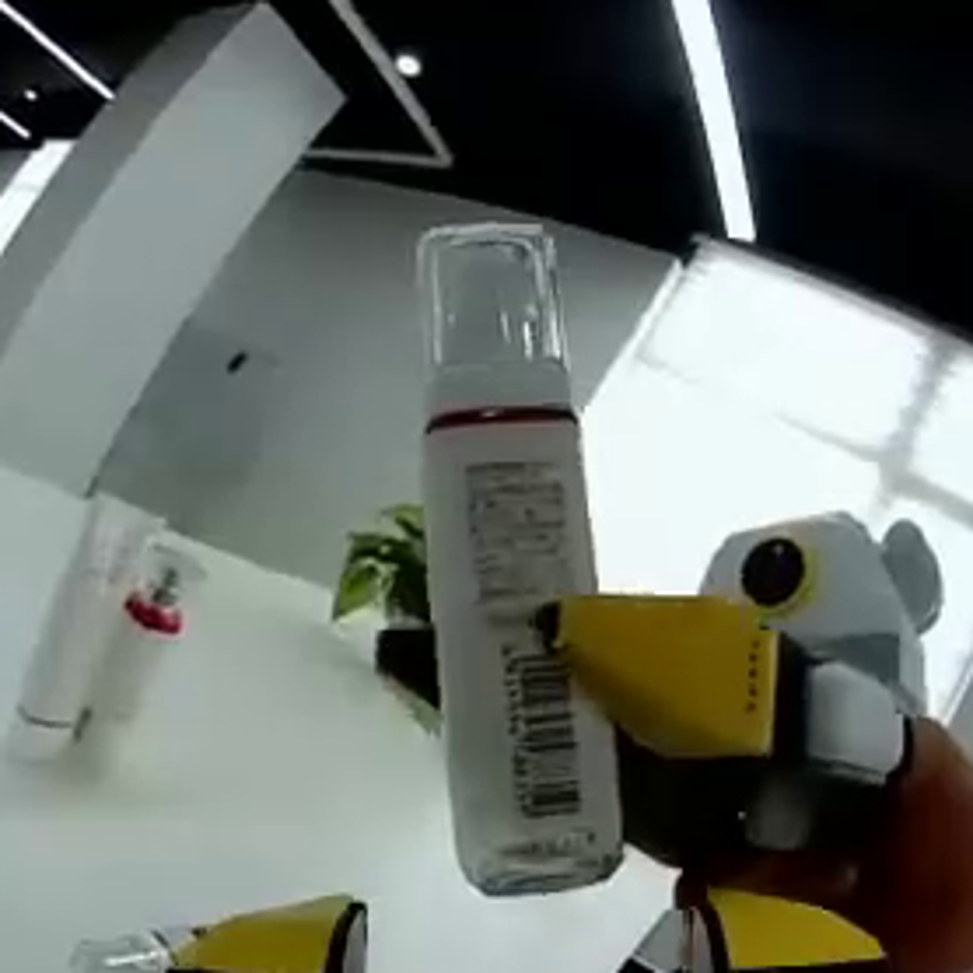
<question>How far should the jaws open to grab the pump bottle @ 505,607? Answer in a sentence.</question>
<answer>To fit around the pump bottle @ 505,607, the fingers should spread 2.7 cm.</answer>
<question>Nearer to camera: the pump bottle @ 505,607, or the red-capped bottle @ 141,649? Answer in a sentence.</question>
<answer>Between the pump bottle @ 505,607 and the red-capped bottle @ 141,649, the one that comes first in depth is the pump bottle.</answer>
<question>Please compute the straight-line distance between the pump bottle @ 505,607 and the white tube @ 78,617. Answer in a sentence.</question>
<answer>The distance separating the pump bottle @ 505,607 and the white tube is roughly 38.3 cm.</answer>
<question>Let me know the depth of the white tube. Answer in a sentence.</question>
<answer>The distance between the lens and the white tube is 39.0 cm.</answer>
